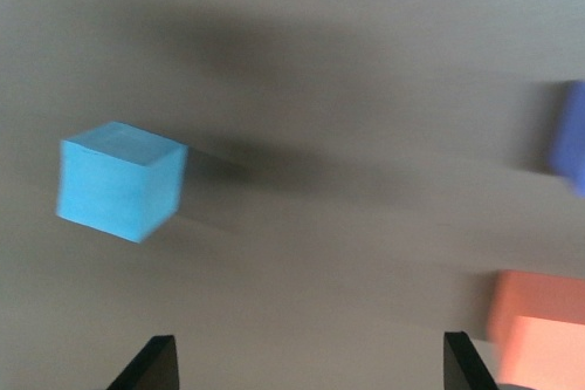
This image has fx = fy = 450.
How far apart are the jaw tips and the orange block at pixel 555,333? 21.0 cm
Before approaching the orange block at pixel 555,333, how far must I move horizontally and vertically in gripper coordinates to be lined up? right 15.5 cm / down 6.0 cm
